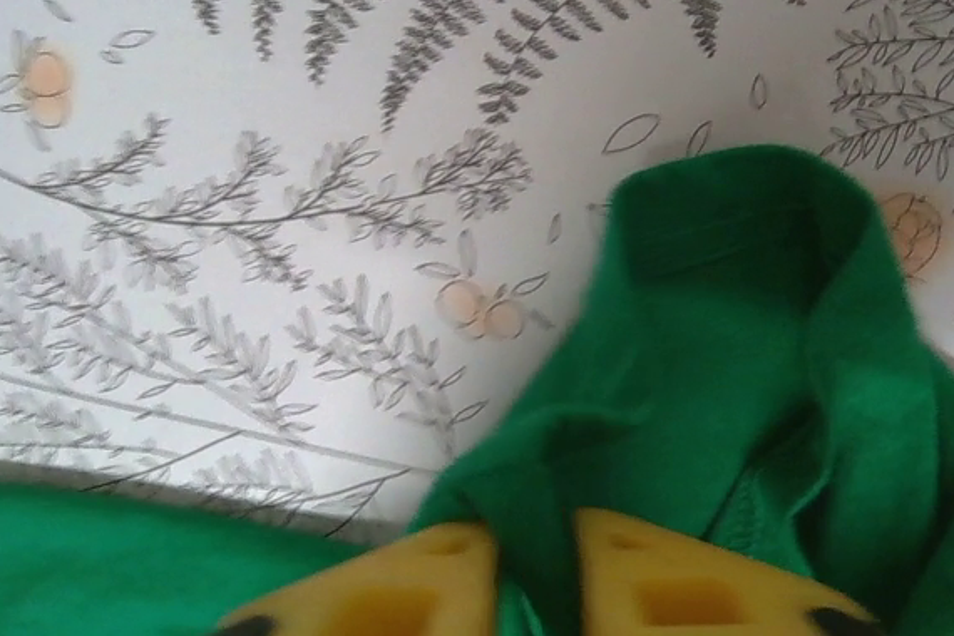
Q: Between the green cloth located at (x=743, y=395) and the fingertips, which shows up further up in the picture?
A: In the picture, the green cloth located at (x=743, y=395) appears further up.
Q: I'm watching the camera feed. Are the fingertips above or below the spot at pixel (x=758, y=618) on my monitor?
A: In the picture, the fingertips are above the spot at pixel (x=758, y=618).
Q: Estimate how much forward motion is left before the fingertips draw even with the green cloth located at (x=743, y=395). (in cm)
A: Something like 3.3 centimetres.
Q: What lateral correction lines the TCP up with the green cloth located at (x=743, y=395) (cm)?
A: For the green cloth located at (x=743, y=395): 3.9 centimetres right.
